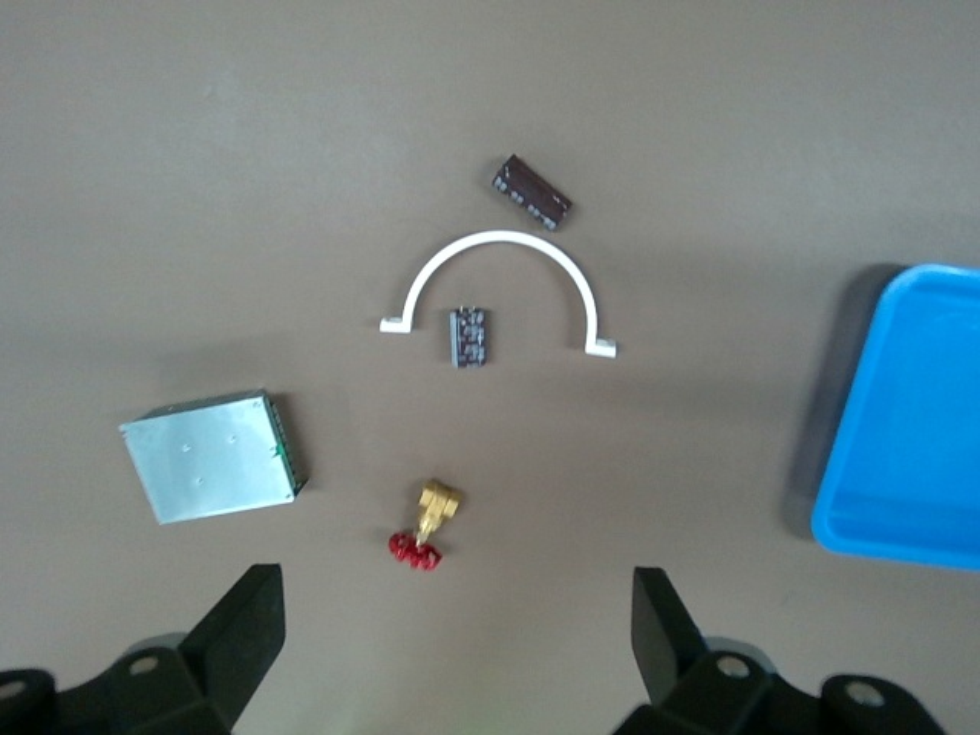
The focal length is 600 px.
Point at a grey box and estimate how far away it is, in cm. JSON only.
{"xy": [212, 455], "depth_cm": 51.3}
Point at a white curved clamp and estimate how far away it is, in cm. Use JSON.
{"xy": [400, 325], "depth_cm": 49.2}
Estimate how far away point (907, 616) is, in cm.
59.3
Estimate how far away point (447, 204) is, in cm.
49.0
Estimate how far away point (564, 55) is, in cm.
45.8
